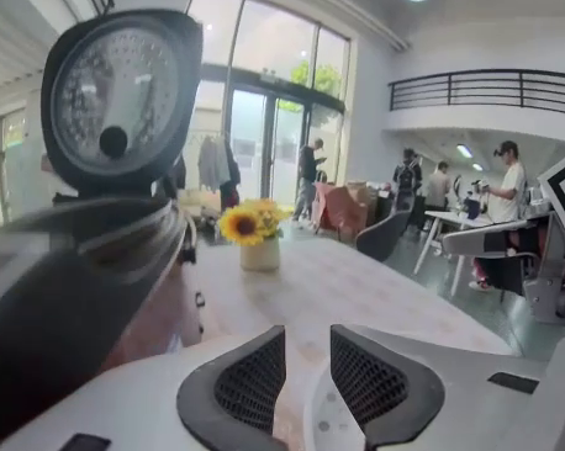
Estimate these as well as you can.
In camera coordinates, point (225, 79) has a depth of 270 centimeters.
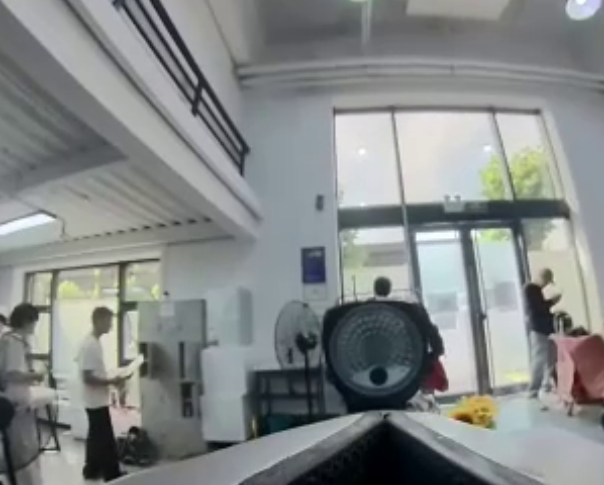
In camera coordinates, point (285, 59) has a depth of 452 centimeters.
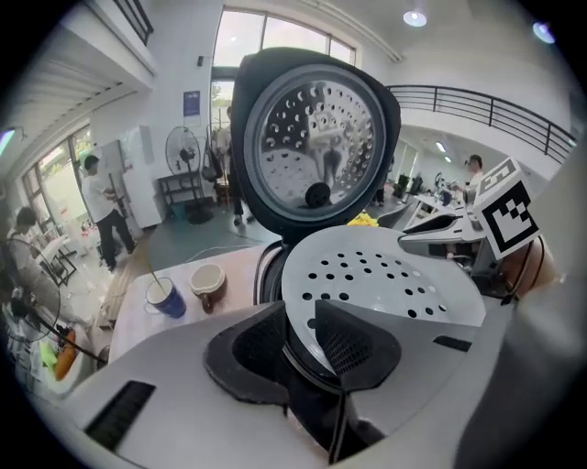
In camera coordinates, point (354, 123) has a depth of 16 centimeters.
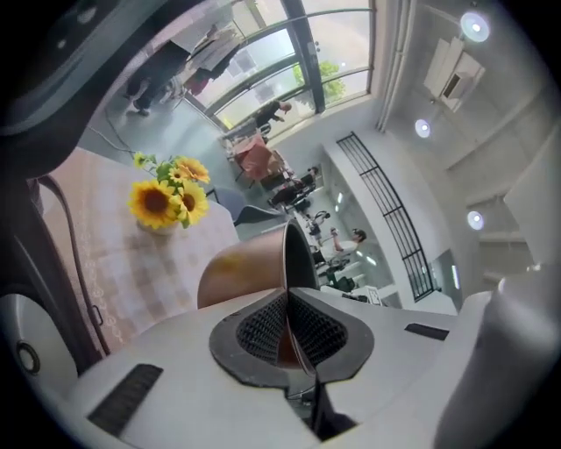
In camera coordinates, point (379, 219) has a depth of 371 centimeters.
